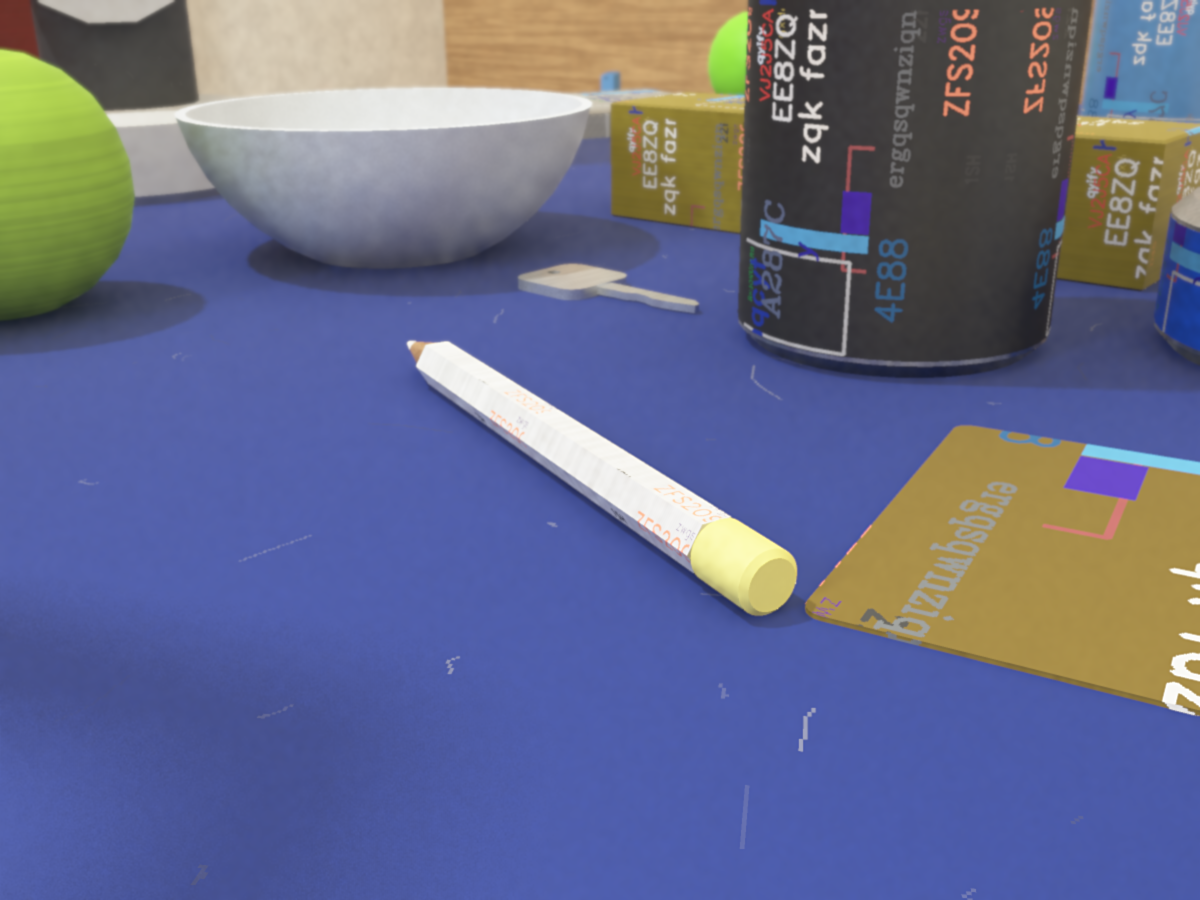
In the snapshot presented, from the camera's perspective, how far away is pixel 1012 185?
0.252m

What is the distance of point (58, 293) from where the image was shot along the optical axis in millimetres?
310

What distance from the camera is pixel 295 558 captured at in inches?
7.40

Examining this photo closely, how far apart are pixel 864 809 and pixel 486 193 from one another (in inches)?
9.99

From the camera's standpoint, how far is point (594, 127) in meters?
0.662

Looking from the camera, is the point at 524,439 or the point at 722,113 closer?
the point at 524,439

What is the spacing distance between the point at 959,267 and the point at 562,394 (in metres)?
0.088

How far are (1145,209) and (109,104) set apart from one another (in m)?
0.384

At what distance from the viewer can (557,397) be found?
25.8cm

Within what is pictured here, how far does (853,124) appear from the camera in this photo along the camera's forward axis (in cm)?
24.9

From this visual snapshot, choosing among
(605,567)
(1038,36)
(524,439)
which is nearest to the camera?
(605,567)

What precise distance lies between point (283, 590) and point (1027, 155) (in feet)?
0.570

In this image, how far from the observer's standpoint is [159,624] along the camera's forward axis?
16.9 cm

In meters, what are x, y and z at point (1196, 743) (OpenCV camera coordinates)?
(0.069, 0.034, 0.141)

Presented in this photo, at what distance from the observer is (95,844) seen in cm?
12.6

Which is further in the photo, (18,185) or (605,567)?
(18,185)

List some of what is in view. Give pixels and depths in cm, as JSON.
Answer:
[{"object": "bowl", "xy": [389, 171], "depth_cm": 33.2}]

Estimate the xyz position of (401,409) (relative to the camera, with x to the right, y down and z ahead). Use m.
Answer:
(-0.041, -0.008, 0.252)
